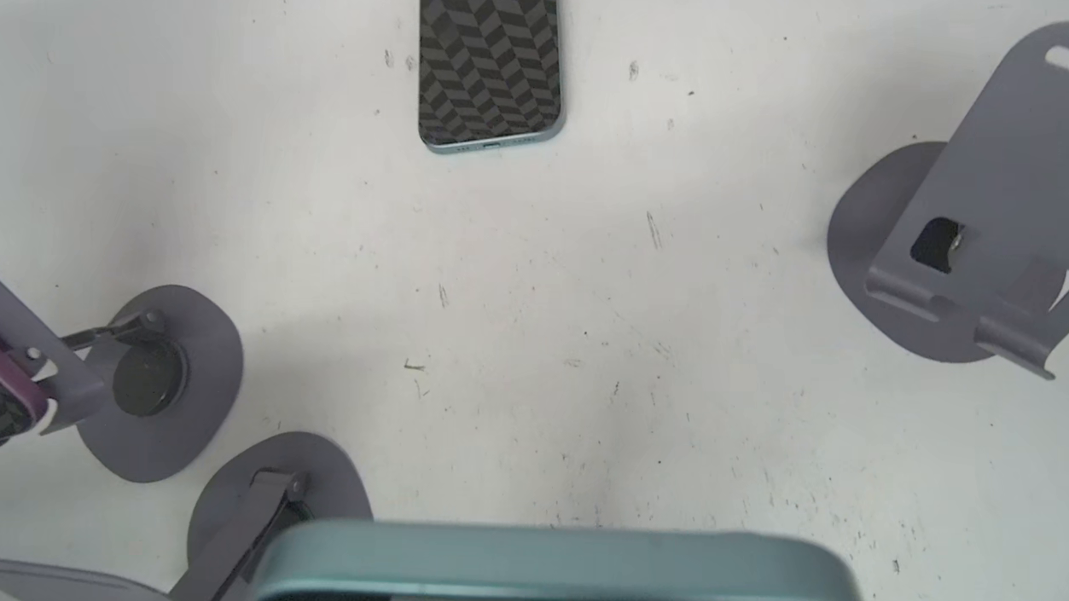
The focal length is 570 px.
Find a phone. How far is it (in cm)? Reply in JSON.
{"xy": [492, 89], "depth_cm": 27.4}
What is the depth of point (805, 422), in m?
0.225
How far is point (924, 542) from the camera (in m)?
0.210
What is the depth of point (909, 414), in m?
0.221
